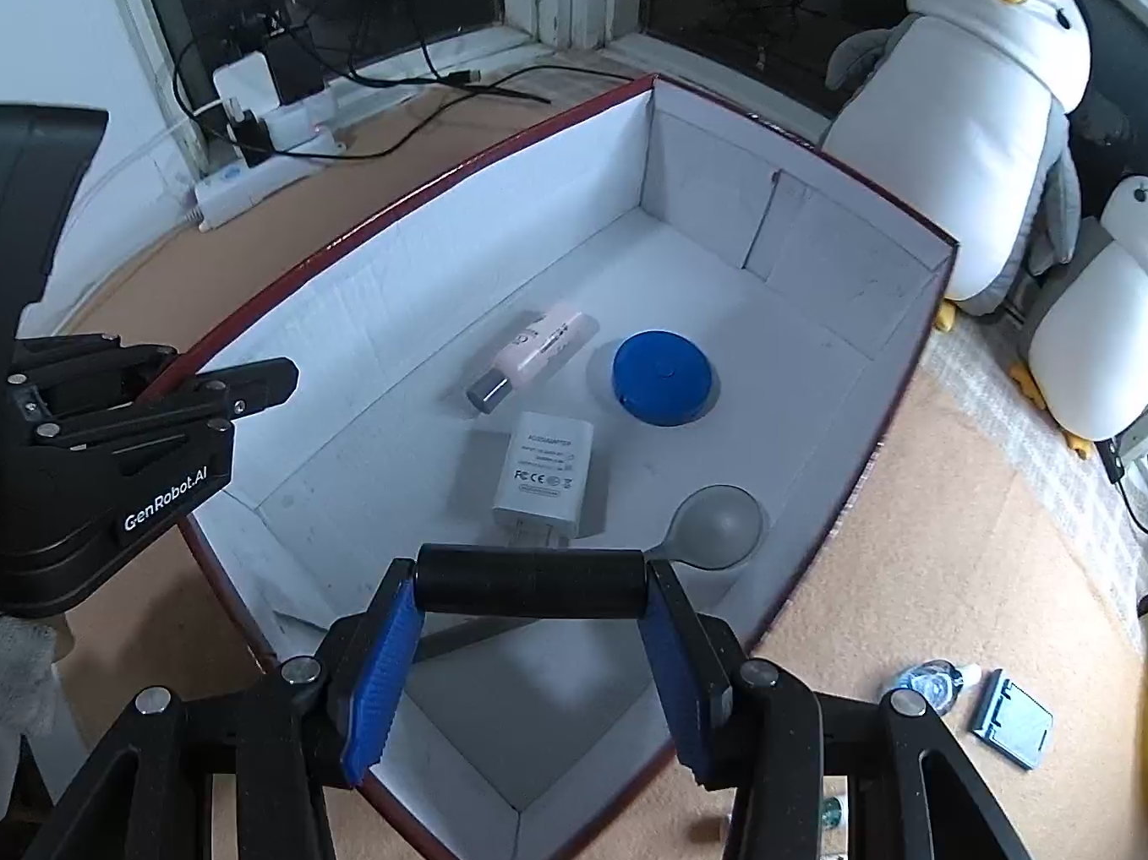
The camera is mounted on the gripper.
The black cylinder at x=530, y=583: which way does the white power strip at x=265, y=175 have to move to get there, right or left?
right
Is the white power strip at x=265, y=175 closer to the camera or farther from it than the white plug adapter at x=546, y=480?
farther
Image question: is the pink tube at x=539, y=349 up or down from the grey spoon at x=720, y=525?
up
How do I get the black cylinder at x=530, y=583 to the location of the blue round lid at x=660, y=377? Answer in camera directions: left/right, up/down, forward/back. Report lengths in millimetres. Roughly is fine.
63 right, 61 up, 130 forward
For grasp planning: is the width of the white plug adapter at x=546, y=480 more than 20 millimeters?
yes
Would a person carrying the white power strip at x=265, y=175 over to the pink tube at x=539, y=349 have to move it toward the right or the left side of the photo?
right
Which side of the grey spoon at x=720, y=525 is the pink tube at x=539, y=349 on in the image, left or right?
left
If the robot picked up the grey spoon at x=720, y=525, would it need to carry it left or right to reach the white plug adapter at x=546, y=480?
left
